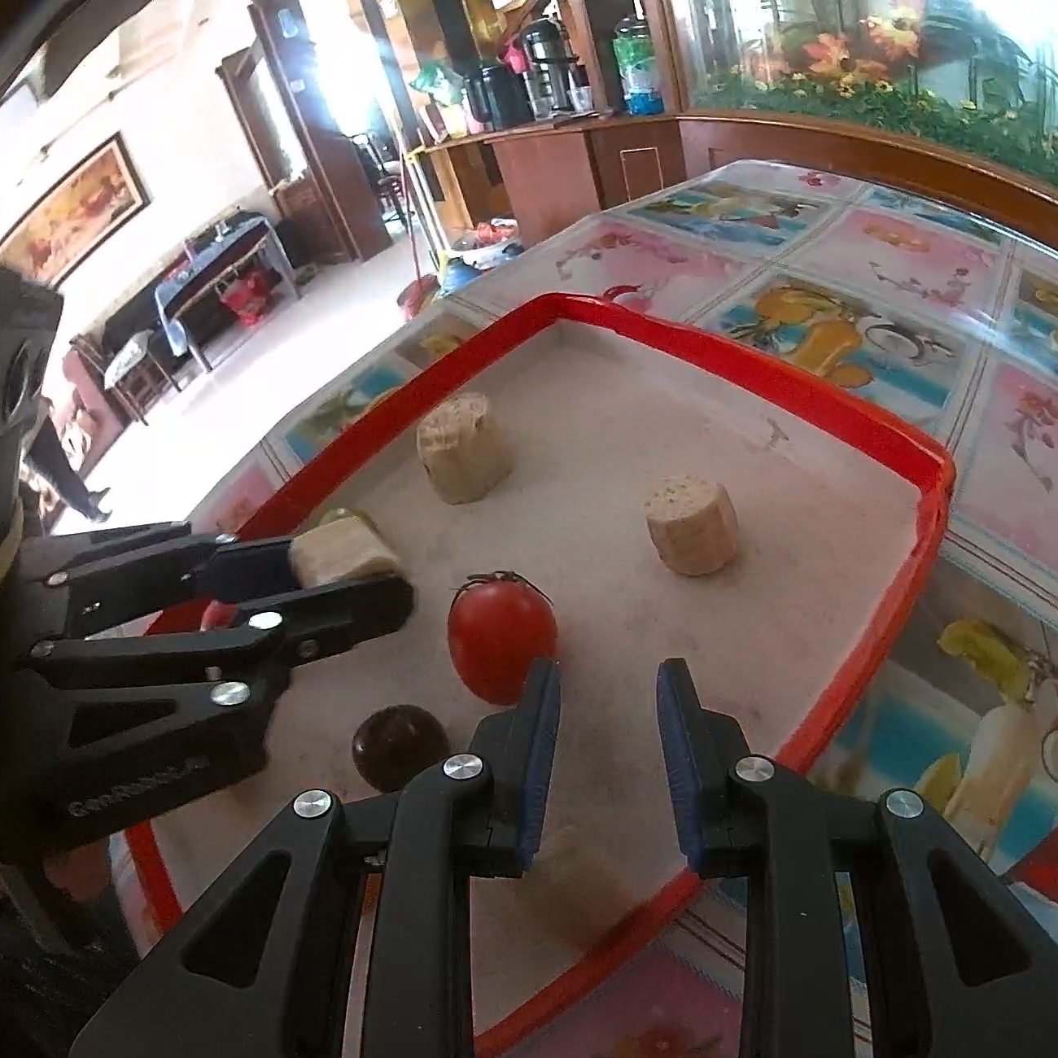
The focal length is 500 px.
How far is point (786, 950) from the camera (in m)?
0.039
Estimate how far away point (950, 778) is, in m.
0.102
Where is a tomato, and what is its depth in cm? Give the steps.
Pixel: (501, 640)
Edges: (459, 676), (538, 588)
Apparent size = sqrt((538 - 459)^2 + (676 - 588)^2) = 118 px
Physical size: about 3.2 cm
Distance from the camera = focal length * physical size / apparent size = 500 * 3.2 / 118 = 13.6 cm
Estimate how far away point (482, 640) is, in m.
0.125
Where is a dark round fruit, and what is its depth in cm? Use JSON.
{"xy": [400, 745], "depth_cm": 11.4}
